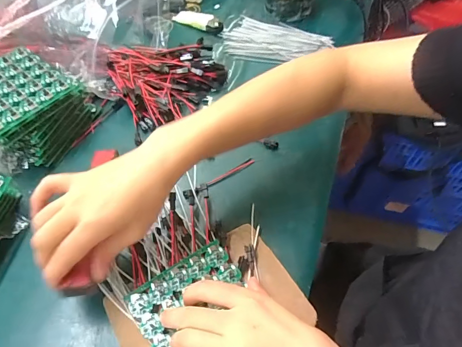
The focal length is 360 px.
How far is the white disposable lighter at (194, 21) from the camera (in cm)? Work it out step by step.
Endpoints: (172, 16), (223, 27)
True size: about 8.8 cm
Size in the image = sqrt((223 - 172)^2 + (27 - 16)^2) = 52 px
Distance = focal length * true size / size in the image = 360 * 8.8 / 52 = 60.9 cm
